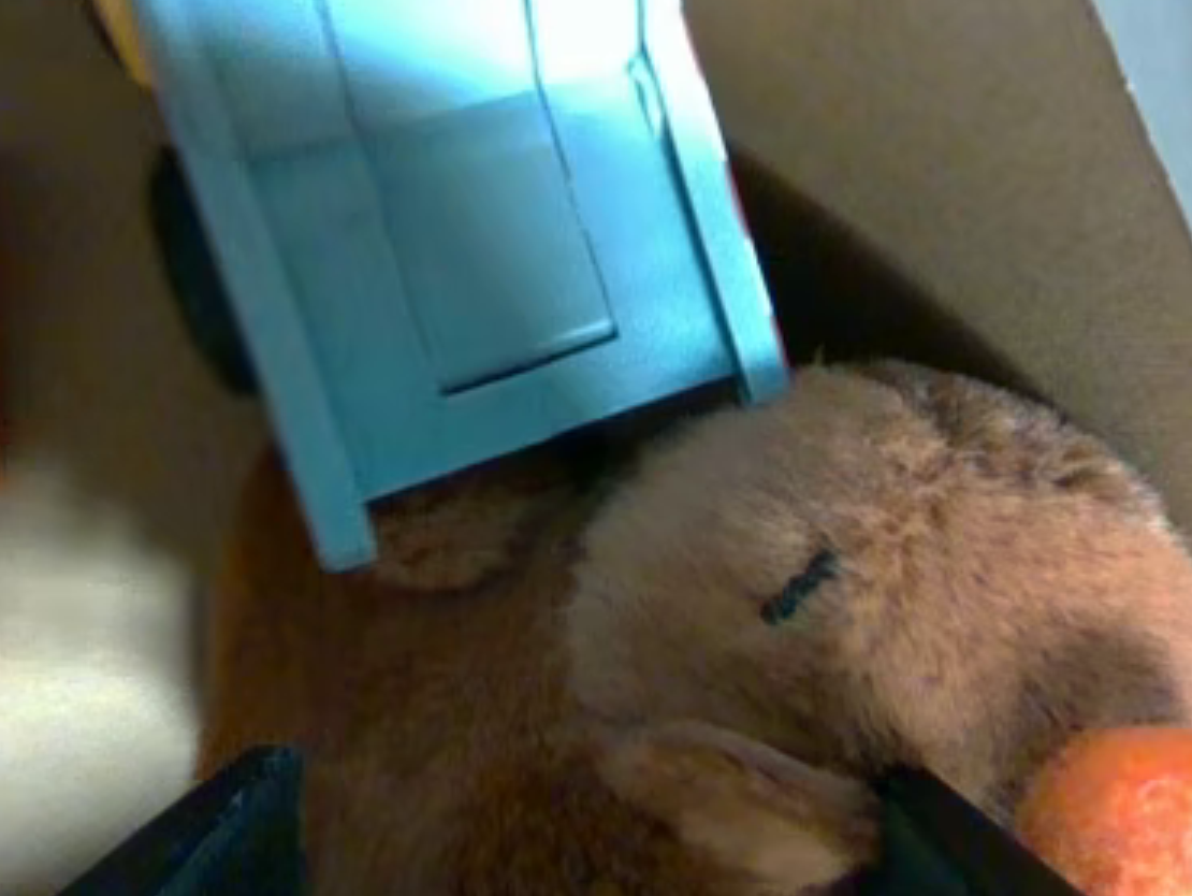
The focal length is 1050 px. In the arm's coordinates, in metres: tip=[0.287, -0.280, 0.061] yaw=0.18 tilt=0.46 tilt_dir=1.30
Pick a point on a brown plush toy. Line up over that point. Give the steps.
Brown plush toy: at (597, 704)
Spot straight below the gripper: (547, 804)
Error right in the image ~ 0.003 m
Error up in the image ~ 0.011 m
Image right, in the arm's axes = (cos(yaw), sin(yaw)) = (cos(0.18), sin(0.18)) = (0.984, 0.179)
Image up, in the arm's axes = (-sin(yaw), cos(yaw)) = (-0.179, 0.984)
Move = error right * image right + error up * image up = 0.003 * (0.984, 0.179) + 0.011 * (-0.179, 0.984) = (0.001, 0.011) m
Goal = tip + move = (0.287, -0.280) + (0.001, 0.011) = (0.288, -0.269) m
Length of the move = sqrt(0.001**2 + 0.011**2) = 0.011 m
Lined up before the move (within 0.02 m)? 0.011 < 0.02, so yes
